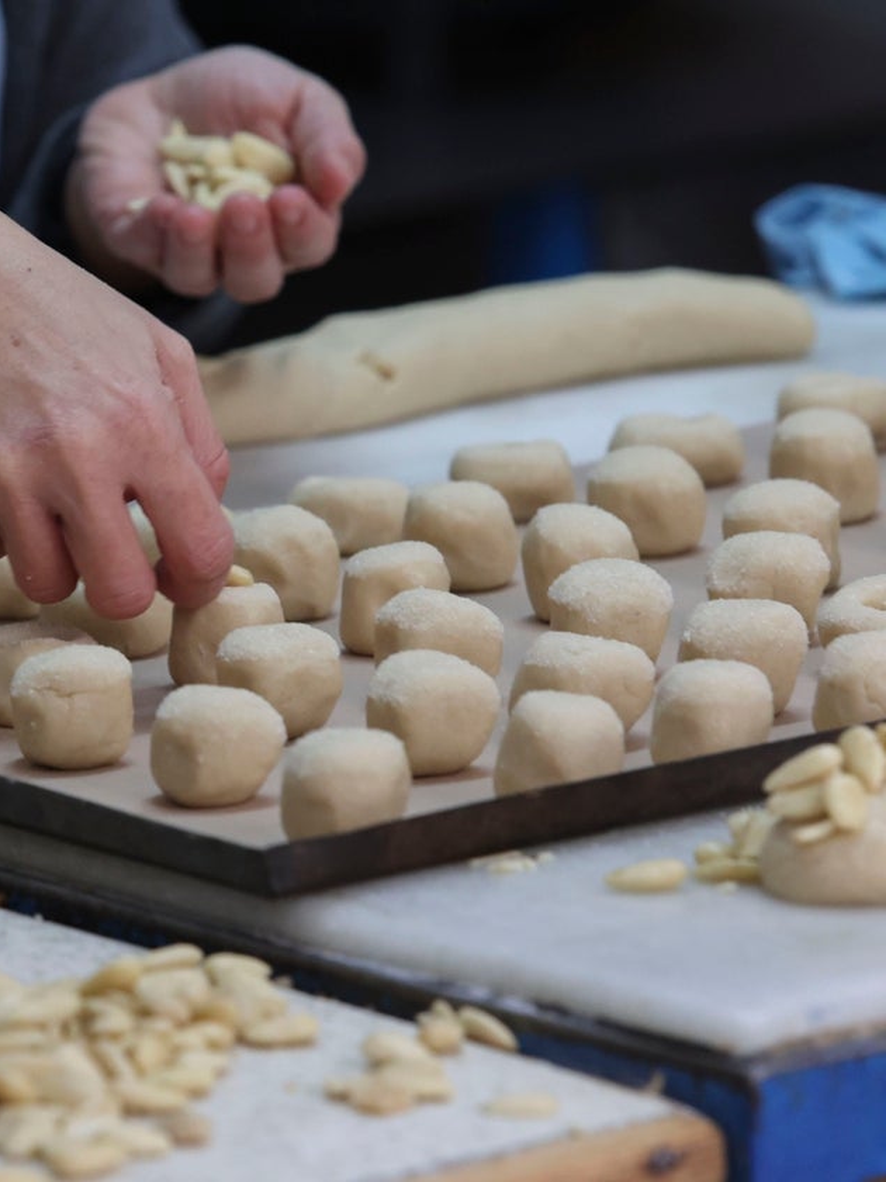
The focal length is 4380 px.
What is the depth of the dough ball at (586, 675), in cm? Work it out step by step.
Opposite edges: (519, 663), (654, 693)
Physical size ≈ 3.9 cm
Size in the image = √((654 - 519)² + (693 - 663)²) = 138 px
Depth = focal length × physical size / size in the image = 4380 × 3.9 / 138 = 123.8 cm
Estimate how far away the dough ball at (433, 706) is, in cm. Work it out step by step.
Opposite edges: (364, 708), (502, 707)
Physical size ≈ 3.8 cm
Size in the image = √((502 - 364)² + (708 - 707)²) = 138 px
Depth = focal length × physical size / size in the image = 4380 × 3.8 / 138 = 120.6 cm
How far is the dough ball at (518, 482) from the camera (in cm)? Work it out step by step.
Opposite edges: (449, 478), (571, 467)
Physical size ≈ 4.3 cm
Size in the image = √((571 - 449)² + (478 - 467)²) = 122 px
Depth = focal length × physical size / size in the image = 4380 × 4.3 / 122 = 154.4 cm
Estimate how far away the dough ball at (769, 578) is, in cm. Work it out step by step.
Opposite edges: (711, 554), (826, 588)
Physical size ≈ 3.7 cm
Size in the image = √((826 - 711)² + (588 - 554)²) = 120 px
Depth = focal length × physical size / size in the image = 4380 × 3.7 / 120 = 135.1 cm
